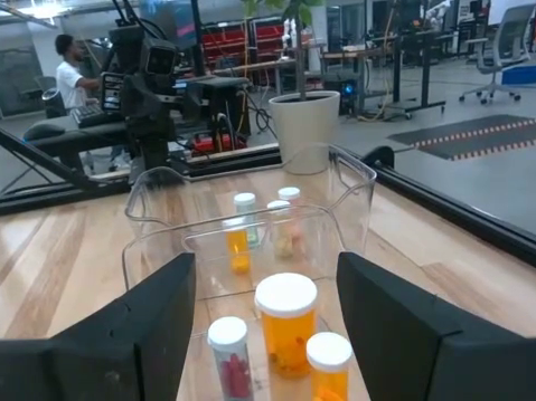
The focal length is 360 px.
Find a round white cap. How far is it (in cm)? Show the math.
Pixel: (225, 334)
Edges: (207, 333), (246, 333)
Apparent size = 246 - 207 = 39 px
Physical size ≈ 2.7 cm
Depth = focal length × physical size / apparent size = 360 × 2.7 / 39 = 24.9 cm
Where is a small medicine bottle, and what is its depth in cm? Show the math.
Pixel: (329, 351)
Edges: (311, 366), (348, 366)
Apparent size = 348 - 311 = 37 px
Physical size ≈ 2.1 cm
Depth = focal length × physical size / apparent size = 360 × 2.1 / 37 = 20.4 cm
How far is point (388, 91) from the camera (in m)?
3.89
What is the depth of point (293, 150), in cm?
71.2
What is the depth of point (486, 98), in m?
3.68
